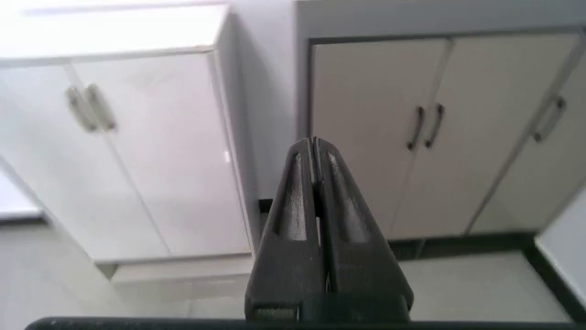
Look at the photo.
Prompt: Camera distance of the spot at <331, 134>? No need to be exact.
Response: 72cm

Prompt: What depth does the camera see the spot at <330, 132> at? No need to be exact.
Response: 71cm

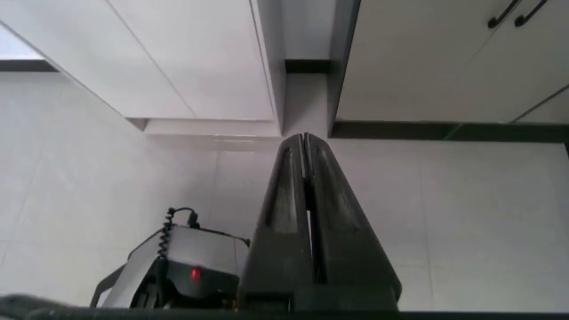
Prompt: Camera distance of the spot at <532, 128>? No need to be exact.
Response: 80cm

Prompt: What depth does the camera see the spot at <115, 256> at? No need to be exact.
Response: 80cm

